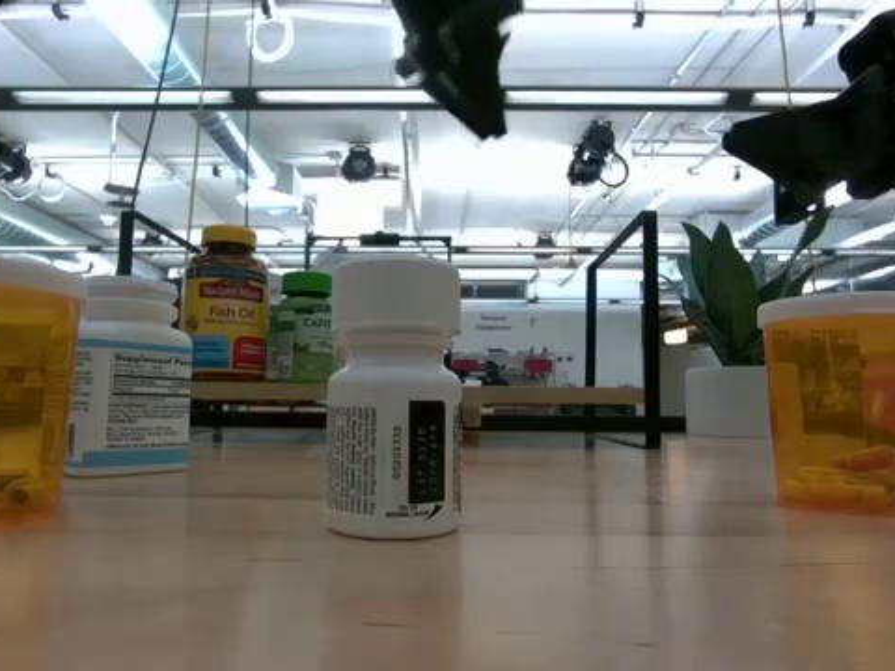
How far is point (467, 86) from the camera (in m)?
0.477
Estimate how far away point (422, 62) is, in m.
0.523
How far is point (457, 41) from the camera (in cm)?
41.3
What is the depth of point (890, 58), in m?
0.378
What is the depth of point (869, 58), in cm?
39.3
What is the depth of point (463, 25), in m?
0.408
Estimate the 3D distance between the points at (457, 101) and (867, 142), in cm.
30.4
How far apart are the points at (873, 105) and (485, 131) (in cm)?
28.4
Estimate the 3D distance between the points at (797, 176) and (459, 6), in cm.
24.8
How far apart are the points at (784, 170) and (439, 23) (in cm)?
25.2
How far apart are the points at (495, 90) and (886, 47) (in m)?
0.256
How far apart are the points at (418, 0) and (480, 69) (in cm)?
6.8
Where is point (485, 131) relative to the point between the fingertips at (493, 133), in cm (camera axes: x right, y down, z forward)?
-0.5, -0.6, 1.5
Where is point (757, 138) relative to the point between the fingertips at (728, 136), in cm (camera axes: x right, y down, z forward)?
1.1, 0.6, -1.4
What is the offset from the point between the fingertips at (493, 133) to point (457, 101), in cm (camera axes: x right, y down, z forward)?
-3.0, -2.9, 0.5
